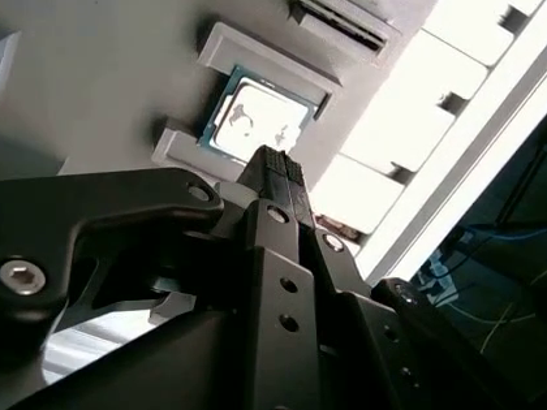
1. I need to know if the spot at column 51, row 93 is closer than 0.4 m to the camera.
Yes.
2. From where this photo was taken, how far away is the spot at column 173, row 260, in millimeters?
About 108 mm from the camera.
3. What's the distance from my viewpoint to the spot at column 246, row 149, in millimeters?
I'd say 218 mm.
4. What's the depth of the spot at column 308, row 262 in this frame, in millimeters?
125 mm from the camera.
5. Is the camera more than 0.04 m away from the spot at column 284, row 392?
Yes.
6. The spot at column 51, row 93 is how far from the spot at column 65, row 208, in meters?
Roughly 0.146 m in a straight line.
